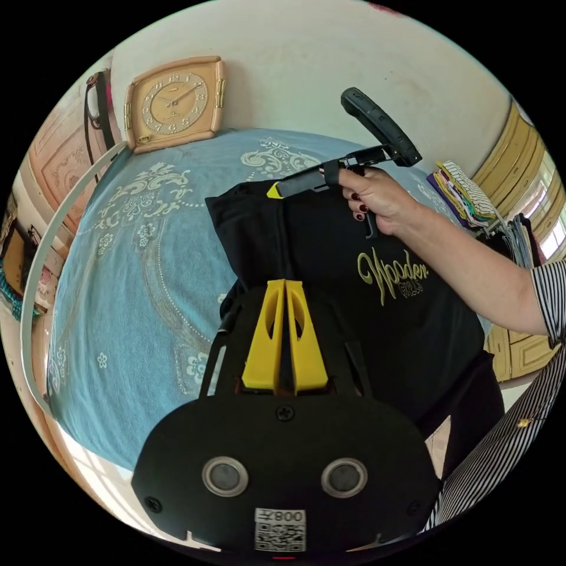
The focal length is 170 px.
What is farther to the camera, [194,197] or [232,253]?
[194,197]

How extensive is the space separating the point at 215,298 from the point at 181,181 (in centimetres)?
32.4

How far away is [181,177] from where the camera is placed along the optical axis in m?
0.310

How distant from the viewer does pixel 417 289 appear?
0.896 ft

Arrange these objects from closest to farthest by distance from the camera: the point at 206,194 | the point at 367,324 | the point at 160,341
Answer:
1. the point at 160,341
2. the point at 367,324
3. the point at 206,194

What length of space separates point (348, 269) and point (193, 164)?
1.557ft

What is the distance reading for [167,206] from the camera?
0.878 ft

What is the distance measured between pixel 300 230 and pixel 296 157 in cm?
32.7

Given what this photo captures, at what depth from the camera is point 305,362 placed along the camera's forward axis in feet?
0.226

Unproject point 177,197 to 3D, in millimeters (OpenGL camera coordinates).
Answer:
(-232, 192, -280)

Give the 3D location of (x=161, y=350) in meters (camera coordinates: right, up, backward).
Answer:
(-0.158, -0.081, -0.168)

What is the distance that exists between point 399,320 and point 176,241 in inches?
15.78

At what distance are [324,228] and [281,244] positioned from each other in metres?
0.098

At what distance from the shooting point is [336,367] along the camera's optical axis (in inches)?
2.60

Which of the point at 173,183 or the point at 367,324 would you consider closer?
the point at 367,324

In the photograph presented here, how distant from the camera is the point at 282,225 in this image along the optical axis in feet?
0.863

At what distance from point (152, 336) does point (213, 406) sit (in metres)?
0.197

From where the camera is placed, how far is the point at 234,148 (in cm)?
39.4

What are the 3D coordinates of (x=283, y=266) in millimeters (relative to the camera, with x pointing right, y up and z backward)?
(-2, 30, -234)

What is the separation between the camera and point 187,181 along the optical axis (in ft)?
1.001

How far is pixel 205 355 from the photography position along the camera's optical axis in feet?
0.582

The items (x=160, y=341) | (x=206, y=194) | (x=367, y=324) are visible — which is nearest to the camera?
(x=160, y=341)
